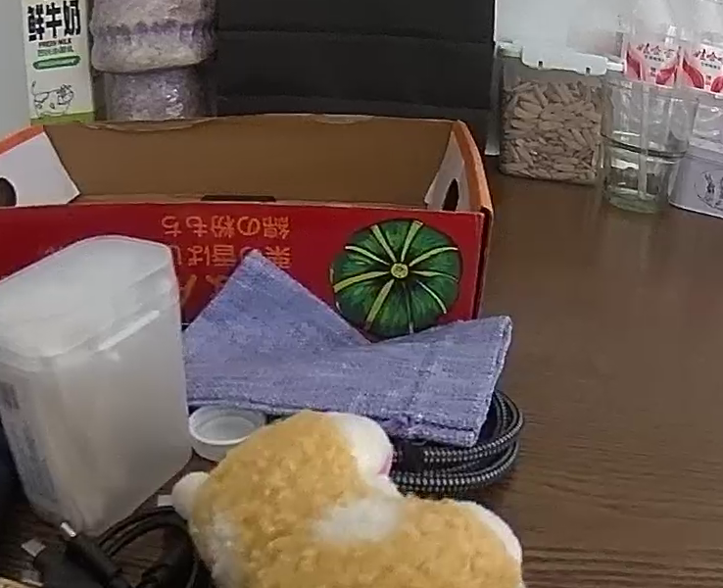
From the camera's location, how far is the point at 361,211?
0.318 metres

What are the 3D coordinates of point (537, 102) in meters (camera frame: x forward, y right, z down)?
(0.641, 0.159, -0.179)

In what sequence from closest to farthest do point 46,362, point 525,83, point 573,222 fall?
point 46,362
point 573,222
point 525,83

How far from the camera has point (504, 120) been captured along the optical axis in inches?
25.78

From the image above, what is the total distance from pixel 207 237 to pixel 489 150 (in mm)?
420

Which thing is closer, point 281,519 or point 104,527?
point 281,519

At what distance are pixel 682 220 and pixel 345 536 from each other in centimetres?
54.0

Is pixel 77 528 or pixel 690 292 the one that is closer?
pixel 77 528

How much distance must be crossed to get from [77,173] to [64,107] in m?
0.246

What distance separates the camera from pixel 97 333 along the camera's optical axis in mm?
200

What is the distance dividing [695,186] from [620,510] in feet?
1.521

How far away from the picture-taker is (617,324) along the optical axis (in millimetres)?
389

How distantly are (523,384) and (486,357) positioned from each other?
0.172 ft

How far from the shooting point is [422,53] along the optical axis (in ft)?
2.087

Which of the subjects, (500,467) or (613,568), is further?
(500,467)

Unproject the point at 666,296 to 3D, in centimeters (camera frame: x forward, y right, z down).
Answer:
(43.3, 19.1, -0.4)

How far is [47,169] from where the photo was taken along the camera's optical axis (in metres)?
0.518

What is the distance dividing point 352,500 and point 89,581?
0.084 m

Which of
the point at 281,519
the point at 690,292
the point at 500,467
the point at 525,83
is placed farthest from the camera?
the point at 525,83

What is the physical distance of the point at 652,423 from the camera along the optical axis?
0.299m

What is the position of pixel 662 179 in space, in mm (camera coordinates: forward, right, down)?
(606, 264, -110)

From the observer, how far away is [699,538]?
23.1 centimetres

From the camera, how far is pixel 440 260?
12.83 inches
